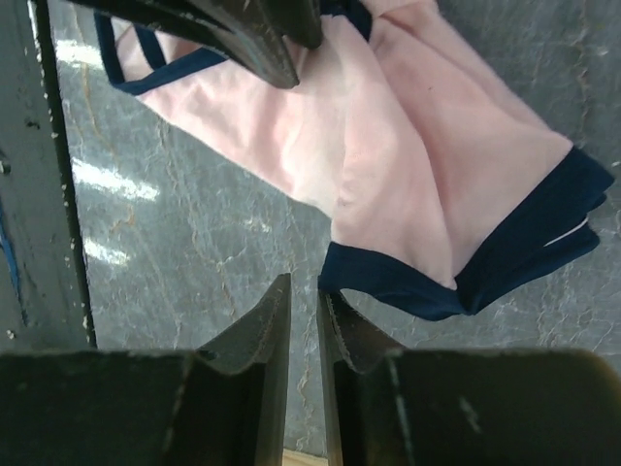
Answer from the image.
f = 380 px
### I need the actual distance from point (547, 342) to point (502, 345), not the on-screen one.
20mm

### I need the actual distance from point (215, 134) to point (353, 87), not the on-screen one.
66mm

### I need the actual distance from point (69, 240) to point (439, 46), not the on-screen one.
247mm

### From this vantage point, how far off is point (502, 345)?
187mm

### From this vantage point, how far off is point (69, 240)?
251mm

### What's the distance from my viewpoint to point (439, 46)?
130mm

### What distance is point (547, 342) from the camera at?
178mm

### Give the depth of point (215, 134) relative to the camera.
167mm

